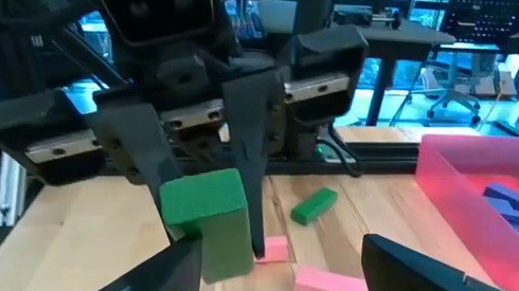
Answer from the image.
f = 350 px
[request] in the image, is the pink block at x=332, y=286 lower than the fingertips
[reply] yes
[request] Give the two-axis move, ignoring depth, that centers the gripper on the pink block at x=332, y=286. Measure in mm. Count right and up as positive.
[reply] (+60, -145)
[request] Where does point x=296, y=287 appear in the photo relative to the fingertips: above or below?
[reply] below
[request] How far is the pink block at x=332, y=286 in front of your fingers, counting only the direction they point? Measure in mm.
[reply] 177
